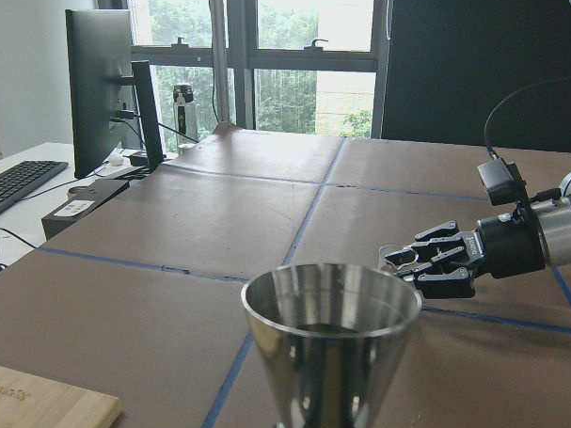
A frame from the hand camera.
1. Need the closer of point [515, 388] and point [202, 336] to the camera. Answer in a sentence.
Pretty sure it's point [515, 388].
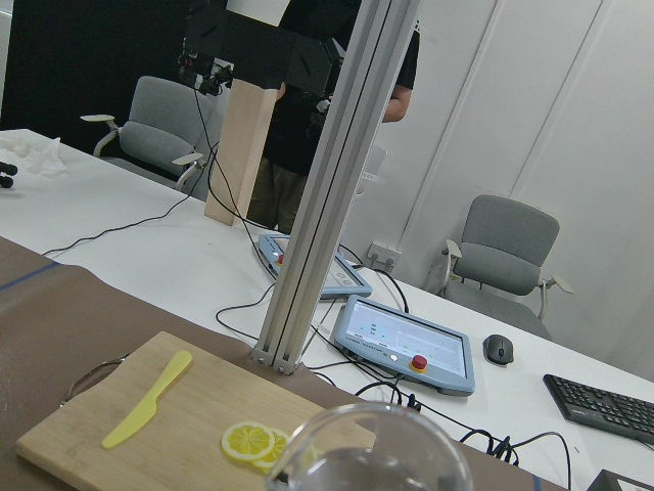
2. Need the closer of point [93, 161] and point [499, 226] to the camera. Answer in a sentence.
Pretty sure it's point [93, 161].
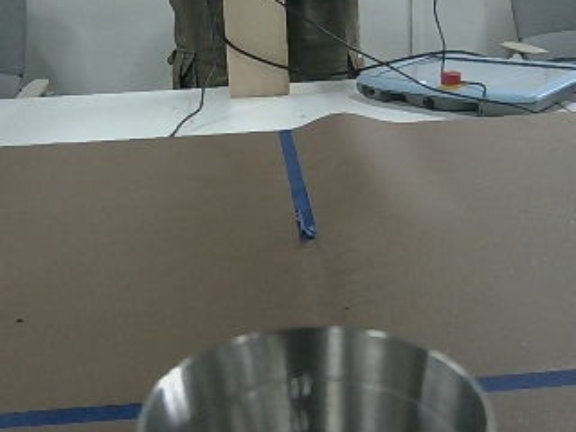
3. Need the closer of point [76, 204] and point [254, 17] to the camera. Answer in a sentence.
Pretty sure it's point [76, 204].
